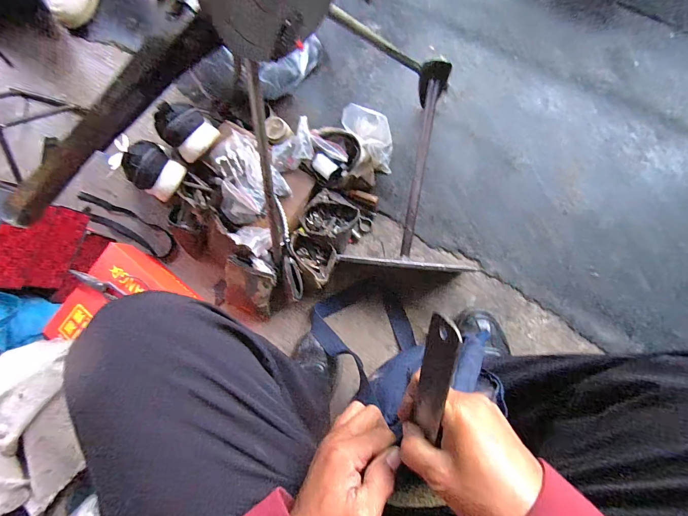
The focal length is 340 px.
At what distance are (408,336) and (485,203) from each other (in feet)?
1.00

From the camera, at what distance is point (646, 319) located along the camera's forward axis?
606mm

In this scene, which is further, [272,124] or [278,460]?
[272,124]

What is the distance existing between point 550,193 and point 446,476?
594 millimetres

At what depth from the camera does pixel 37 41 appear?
0.79 m

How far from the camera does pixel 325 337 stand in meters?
0.64

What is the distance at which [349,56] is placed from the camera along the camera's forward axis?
731 millimetres

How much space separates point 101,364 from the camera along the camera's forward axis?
28.3 cm

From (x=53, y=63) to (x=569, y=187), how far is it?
120.7 cm

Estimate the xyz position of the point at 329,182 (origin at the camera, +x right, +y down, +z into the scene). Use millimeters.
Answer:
(-29, -145, 643)

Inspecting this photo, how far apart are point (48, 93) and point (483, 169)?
106.2cm

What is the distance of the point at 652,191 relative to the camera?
62.1 cm

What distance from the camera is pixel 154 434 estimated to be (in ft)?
0.95

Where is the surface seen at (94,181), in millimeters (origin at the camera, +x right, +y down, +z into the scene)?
(-588, -181, 796)

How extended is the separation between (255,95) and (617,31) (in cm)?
72.8

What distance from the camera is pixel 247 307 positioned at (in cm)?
66.3

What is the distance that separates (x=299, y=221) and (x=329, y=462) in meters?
0.45

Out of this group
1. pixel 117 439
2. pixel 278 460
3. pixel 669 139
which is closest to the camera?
pixel 117 439

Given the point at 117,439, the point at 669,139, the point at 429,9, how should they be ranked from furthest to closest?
the point at 429,9 > the point at 669,139 > the point at 117,439

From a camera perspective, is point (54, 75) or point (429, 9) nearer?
point (429, 9)

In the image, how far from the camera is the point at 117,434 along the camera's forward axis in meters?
0.29

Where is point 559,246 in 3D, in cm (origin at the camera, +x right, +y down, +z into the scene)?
(41.3, -2.3, 64.6)

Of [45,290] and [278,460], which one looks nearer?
[278,460]
